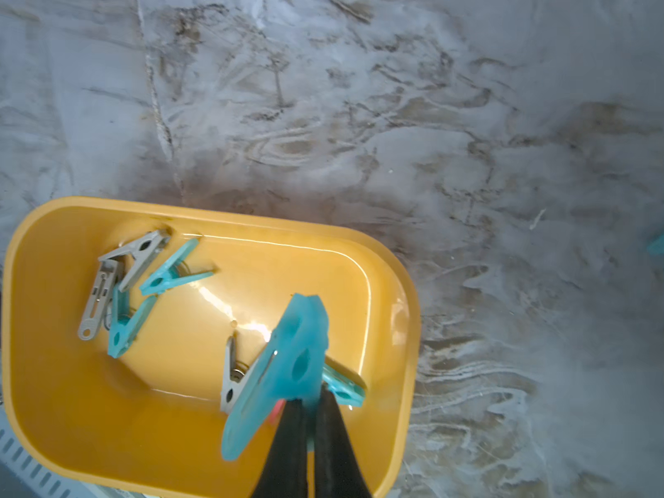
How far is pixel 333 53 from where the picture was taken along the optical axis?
0.204m

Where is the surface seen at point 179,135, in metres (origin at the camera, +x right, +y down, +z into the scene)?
(-0.120, -0.083, 0.209)

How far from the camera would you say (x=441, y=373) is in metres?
0.224

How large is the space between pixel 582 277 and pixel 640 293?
0.134ft

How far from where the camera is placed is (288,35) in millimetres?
203

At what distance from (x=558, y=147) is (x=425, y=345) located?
163 millimetres

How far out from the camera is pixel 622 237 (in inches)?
8.44

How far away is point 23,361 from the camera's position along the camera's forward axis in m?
0.163

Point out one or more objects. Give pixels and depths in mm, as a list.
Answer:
- storage box (61, 387): 185 mm
- teal clothespin (289, 366): 85 mm

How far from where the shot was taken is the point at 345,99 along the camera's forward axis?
207 millimetres

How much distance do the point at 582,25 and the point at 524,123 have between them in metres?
0.068

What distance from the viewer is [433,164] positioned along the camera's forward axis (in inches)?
8.30

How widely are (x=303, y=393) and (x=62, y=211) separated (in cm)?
17.5

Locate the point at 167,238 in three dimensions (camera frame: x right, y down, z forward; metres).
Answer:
(-0.129, -0.007, 0.209)

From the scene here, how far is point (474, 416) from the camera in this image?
227 mm
